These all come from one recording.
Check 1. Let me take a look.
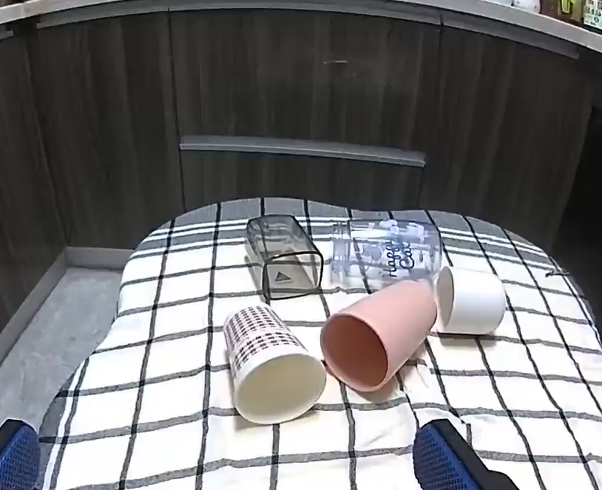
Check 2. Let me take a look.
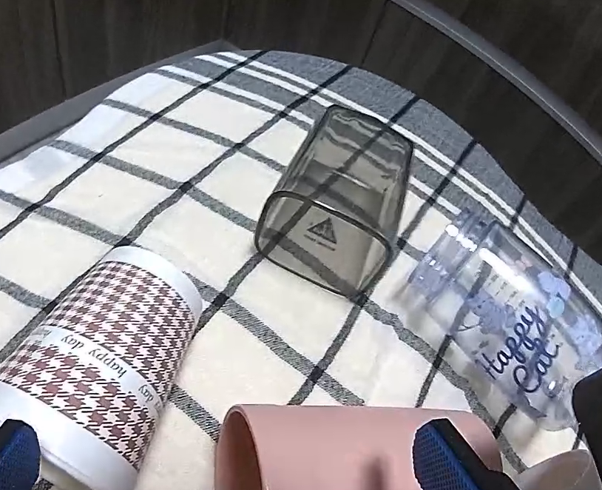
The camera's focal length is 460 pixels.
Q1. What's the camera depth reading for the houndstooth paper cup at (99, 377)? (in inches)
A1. 5.2 inches

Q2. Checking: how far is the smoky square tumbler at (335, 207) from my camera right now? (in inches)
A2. 8.2 inches

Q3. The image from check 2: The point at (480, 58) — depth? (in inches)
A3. 27.7 inches

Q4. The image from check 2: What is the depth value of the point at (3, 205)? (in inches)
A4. 8.8 inches

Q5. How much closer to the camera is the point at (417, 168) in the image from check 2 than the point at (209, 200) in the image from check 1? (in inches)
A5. 32.2 inches

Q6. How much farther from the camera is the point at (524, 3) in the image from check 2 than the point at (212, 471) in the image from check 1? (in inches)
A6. 11.4 inches

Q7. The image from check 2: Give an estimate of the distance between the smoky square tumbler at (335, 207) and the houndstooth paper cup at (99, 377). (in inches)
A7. 4.9 inches

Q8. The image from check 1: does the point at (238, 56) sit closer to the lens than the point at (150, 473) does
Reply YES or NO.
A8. NO

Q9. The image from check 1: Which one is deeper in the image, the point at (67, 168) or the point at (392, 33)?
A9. the point at (67, 168)

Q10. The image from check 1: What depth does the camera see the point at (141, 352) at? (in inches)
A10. 15.9 inches

